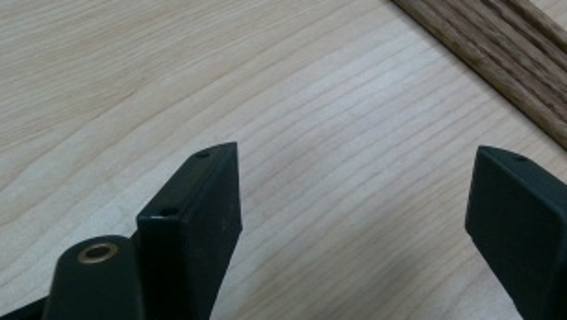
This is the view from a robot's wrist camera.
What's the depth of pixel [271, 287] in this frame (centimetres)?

~12.0 cm

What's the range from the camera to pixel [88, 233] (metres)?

~0.130 m

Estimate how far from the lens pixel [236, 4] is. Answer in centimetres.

~17.1 cm

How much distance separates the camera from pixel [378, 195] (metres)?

~0.131 m

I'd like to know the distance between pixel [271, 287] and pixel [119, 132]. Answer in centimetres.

~7.6 cm

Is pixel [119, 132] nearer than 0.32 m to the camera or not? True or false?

true

